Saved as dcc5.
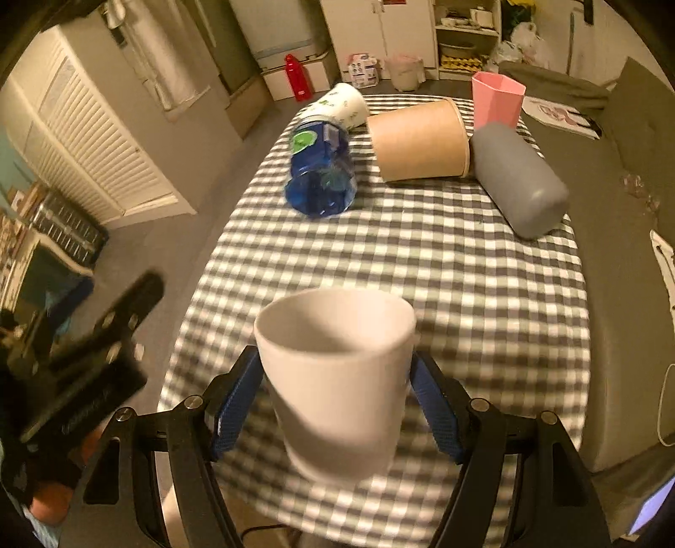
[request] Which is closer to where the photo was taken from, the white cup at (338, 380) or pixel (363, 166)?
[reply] The white cup at (338, 380)
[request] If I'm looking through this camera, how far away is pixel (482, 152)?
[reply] Around 19.2 centimeters
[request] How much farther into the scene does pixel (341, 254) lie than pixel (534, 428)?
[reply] Around 17.5 centimeters
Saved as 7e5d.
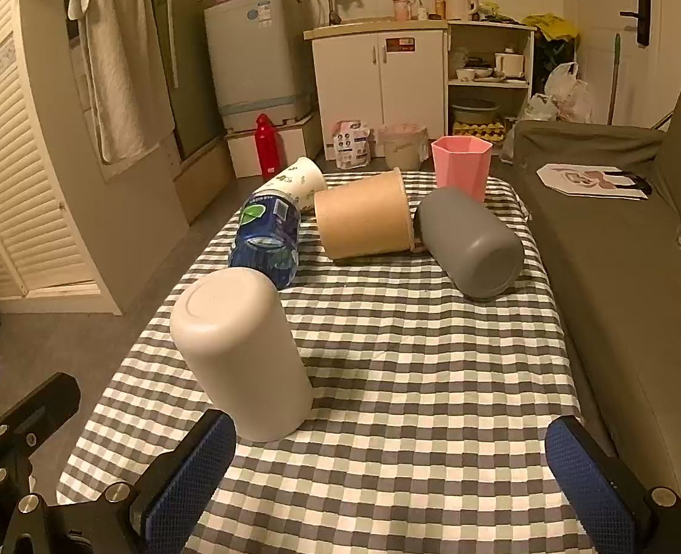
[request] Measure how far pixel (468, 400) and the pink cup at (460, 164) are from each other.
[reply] Around 25.2 centimeters
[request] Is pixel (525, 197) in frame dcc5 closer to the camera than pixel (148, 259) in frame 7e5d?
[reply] Yes
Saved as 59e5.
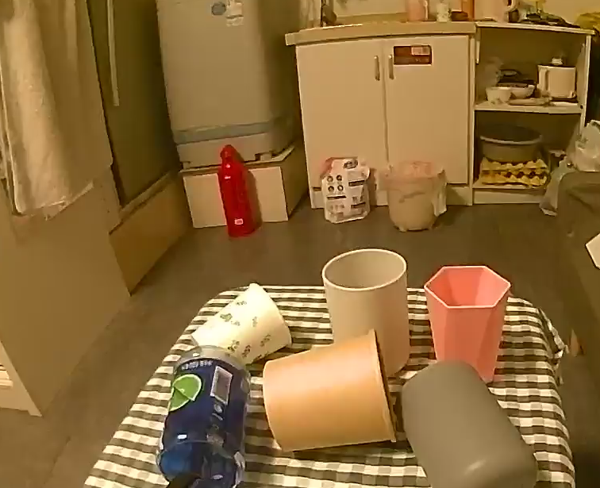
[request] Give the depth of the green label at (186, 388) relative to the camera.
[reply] Around 36.5 centimeters
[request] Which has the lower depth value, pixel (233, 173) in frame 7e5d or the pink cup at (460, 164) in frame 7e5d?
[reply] The pink cup at (460, 164) in frame 7e5d
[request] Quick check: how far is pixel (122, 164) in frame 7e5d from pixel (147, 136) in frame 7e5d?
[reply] Around 17.6 centimeters
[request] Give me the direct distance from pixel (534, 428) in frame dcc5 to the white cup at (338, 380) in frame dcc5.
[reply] Around 7.4 centimeters
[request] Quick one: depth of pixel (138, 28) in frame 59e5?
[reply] Around 183.3 centimeters
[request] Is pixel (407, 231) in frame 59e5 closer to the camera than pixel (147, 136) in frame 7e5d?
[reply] No
